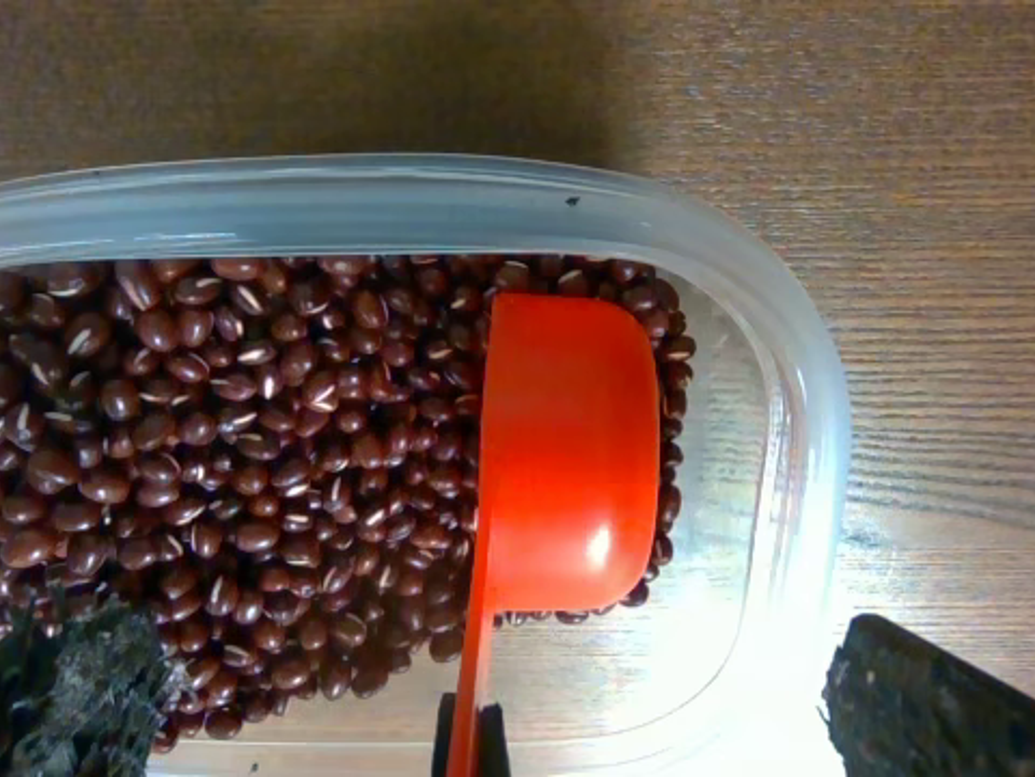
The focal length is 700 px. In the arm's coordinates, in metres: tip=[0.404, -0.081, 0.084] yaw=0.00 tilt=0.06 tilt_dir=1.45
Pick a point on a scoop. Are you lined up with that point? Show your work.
Scoop: at (568, 413)
Going straight down, the gripper lands at: (506, 569)
Offset right in the picture ≈ 0.010 m
Offset up in the picture ≈ 0.024 m
Picture right, in the arm's axes = (cos(yaw), sin(yaw)) = (cos(0.00), sin(0.00)) = (1.000, 0.000)
Picture up, in the arm's axes = (-sin(yaw), cos(yaw)) = (0.000, 1.000)
Move = offset right × picture right + offset up × picture up = 0.010 × (1.000, 0.000) + 0.024 × (0.000, 1.000) = (0.010, 0.024) m
New position = tip + move = (0.404, -0.081) + (0.010, 0.024) = (0.414, -0.057) m
Length of the move = √(0.010² + 0.024²) = 0.026 m
Lined up (within 0.02 m)? 0.026 ≥ 0.02, so no
